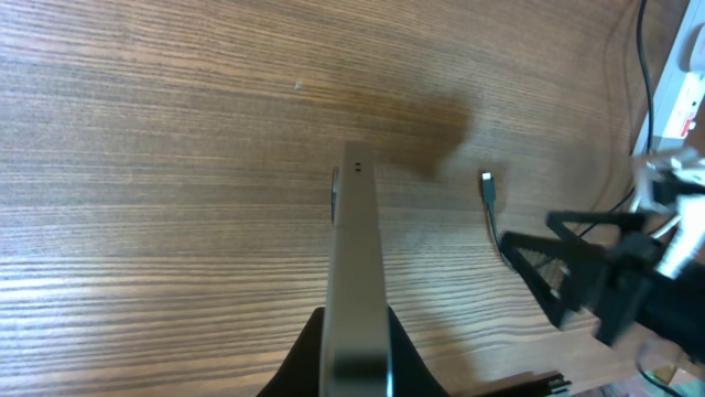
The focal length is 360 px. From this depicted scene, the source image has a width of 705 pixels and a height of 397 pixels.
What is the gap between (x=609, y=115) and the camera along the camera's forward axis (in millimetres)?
385

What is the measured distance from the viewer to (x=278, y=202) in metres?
0.272

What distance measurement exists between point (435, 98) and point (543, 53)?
0.393ft

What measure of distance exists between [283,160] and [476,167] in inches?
7.17

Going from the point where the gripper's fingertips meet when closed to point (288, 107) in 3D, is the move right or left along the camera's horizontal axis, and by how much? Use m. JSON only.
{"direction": "left", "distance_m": 0.045}

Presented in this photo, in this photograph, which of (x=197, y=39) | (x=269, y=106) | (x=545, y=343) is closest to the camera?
(x=197, y=39)

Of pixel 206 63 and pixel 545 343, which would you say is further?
pixel 545 343

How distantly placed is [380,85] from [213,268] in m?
0.188

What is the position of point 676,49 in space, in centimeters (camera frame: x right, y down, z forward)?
(34.8, -16.1, 38.2)

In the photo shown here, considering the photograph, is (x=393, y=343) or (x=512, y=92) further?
(x=512, y=92)

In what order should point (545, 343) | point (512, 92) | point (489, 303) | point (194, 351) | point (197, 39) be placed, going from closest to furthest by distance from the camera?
1. point (197, 39)
2. point (194, 351)
3. point (512, 92)
4. point (489, 303)
5. point (545, 343)

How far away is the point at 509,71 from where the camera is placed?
0.315m

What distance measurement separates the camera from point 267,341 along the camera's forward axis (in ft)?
1.021

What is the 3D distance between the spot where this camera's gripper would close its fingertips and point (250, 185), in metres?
0.186

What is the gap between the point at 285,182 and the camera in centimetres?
26.9

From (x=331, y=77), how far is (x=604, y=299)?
0.797 feet

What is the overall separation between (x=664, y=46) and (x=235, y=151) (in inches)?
18.10

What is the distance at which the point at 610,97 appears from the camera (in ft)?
1.234

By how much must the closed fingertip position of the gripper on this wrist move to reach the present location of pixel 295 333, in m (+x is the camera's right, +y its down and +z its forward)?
(-0.051, 0.087, 0.225)

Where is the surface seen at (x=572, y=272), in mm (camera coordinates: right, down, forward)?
(153, 52, 248)

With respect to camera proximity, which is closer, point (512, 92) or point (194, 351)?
point (194, 351)

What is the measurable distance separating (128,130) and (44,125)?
0.136ft

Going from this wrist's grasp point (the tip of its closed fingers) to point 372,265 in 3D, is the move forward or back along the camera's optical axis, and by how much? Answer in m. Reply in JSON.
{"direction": "back", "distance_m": 0.018}

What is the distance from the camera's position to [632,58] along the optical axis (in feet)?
1.215

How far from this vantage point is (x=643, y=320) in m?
0.243

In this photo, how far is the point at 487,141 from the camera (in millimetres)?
331

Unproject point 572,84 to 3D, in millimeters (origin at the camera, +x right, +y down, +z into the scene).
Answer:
(216, -113, 349)
